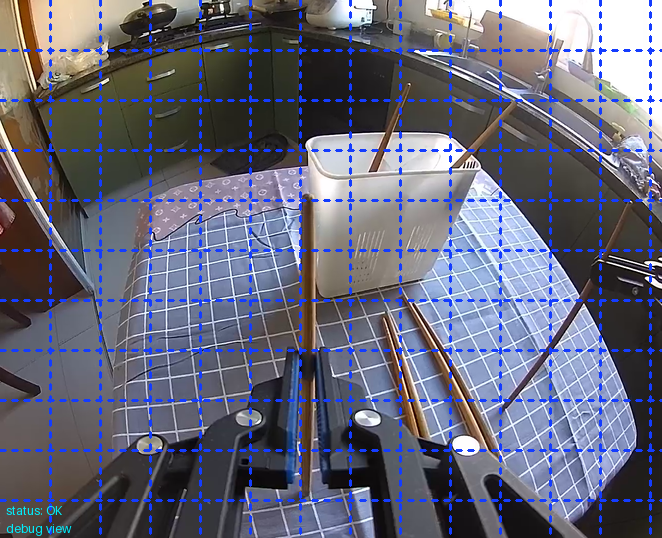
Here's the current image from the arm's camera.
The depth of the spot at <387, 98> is forty-two inches.
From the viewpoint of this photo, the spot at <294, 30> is forty-eight inches away.
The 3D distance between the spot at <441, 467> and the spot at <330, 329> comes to ten inches.
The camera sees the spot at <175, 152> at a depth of sixty-one inches.
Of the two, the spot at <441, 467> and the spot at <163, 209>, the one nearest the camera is the spot at <441, 467>.
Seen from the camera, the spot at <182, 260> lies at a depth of fourteen inches.
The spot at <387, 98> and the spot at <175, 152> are forty-seven inches apart.
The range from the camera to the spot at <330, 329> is twelve inches.
